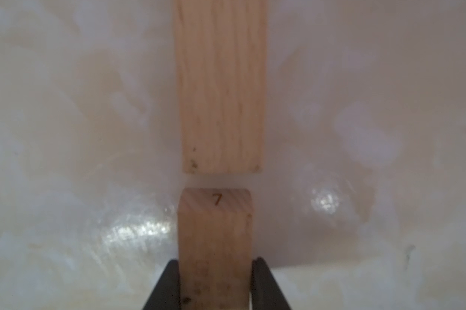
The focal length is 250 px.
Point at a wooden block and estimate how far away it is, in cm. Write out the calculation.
Location: (214, 211)
Edges: (179, 271), (250, 271)
Size in the image = 250 - 179 = 71 px
Physical size ≈ 2.3 cm
Distance = focal length × physical size / size in the image = 250 × 2.3 / 71 = 8.1 cm
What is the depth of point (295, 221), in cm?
9.6
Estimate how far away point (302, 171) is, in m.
0.091
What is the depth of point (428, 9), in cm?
7.6
